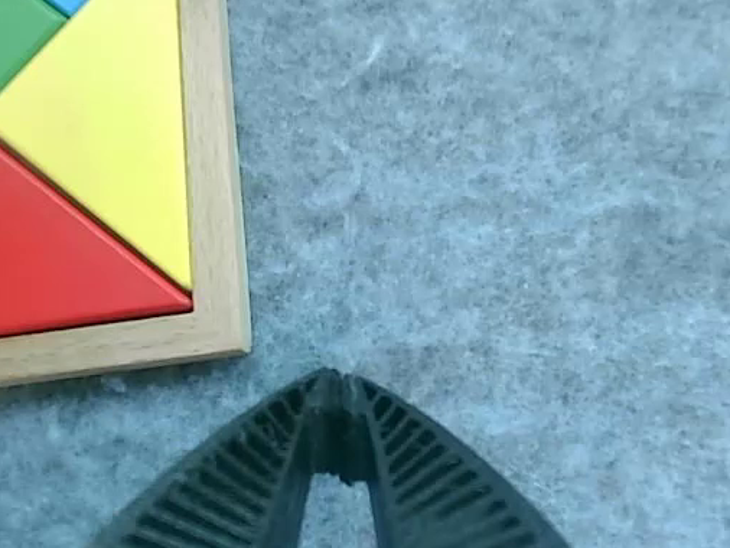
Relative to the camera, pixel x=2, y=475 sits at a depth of 14 cm.
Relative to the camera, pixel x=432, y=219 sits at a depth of 15 cm.
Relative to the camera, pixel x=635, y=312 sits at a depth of 14 cm.
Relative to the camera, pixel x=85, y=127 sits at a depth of 15 cm.
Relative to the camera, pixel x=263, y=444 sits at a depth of 11 cm.
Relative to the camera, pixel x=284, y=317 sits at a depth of 14 cm.
